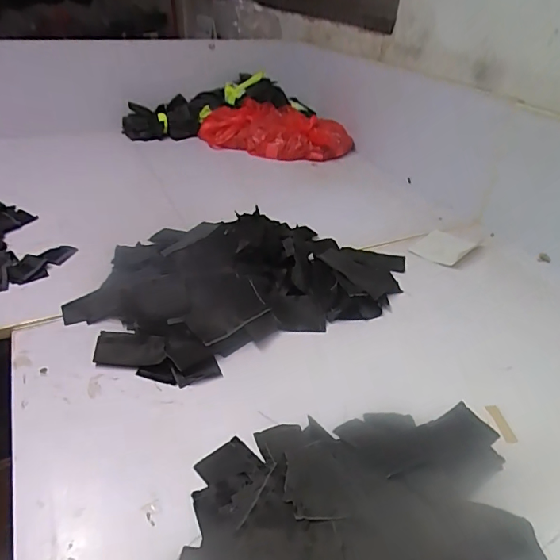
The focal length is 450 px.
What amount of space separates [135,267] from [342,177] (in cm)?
77.0

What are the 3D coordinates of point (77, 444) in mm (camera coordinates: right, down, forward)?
(-215, 175, 478)

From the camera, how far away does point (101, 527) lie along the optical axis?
406 millimetres

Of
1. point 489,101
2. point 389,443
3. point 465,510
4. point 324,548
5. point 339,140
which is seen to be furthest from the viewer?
point 339,140

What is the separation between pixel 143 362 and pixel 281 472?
227 mm

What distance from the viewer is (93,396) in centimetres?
53.1

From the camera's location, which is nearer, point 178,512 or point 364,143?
point 178,512

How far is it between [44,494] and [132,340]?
19.5cm

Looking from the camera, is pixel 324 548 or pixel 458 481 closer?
pixel 324 548

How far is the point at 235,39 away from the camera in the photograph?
156.4 centimetres

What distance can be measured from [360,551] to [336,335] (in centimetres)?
30.2

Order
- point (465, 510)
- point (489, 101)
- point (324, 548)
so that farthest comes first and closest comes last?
1. point (489, 101)
2. point (465, 510)
3. point (324, 548)

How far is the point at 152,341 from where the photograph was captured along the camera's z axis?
0.579 m

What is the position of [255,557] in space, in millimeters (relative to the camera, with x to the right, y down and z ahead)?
(-21, 232, 376)

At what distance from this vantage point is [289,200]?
133.5 cm

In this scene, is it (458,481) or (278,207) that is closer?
(458,481)

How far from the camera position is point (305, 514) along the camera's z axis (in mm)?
400

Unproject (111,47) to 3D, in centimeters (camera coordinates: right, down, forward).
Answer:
(-55.4, -76.5, 148.0)

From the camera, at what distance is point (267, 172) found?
1306 mm

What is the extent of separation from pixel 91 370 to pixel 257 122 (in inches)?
37.85

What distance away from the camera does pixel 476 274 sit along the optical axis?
0.790 meters

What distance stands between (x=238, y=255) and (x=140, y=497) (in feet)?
1.195

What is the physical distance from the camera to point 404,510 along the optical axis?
0.401 metres
